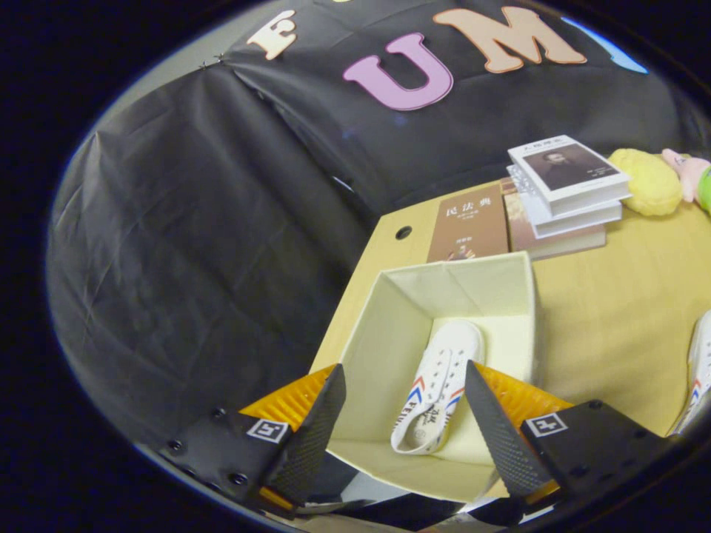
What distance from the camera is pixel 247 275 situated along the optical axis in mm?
694

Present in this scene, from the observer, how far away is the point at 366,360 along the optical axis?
0.289 metres

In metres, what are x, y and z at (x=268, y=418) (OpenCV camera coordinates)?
(-0.043, 0.073, 0.081)

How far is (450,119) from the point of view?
61.1 cm

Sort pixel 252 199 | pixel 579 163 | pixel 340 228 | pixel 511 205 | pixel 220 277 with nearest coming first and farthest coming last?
pixel 579 163 → pixel 511 205 → pixel 220 277 → pixel 252 199 → pixel 340 228

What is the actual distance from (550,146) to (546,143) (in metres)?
0.028

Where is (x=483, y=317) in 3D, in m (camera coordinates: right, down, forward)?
(0.189, 0.088, 0.321)

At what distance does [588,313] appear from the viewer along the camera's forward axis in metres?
0.221

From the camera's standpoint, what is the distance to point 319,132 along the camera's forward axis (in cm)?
84.1

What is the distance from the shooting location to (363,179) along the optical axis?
96.3 centimetres

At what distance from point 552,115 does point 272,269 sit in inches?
40.80

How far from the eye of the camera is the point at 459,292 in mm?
294

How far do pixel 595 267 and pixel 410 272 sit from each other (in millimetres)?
311

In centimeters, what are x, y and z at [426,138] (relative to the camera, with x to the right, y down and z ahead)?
(22.1, -51.6, 71.2)

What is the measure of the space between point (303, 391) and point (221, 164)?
2.807 feet

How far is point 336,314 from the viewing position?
678 millimetres

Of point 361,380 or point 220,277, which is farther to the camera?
point 220,277

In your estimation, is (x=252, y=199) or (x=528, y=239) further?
(x=252, y=199)

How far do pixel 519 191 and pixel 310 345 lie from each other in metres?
0.775

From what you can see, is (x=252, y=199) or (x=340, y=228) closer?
(x=252, y=199)

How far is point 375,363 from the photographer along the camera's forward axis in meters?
0.296

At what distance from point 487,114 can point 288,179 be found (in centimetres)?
72.4

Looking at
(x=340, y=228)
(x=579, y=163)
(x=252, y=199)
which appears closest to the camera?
(x=579, y=163)
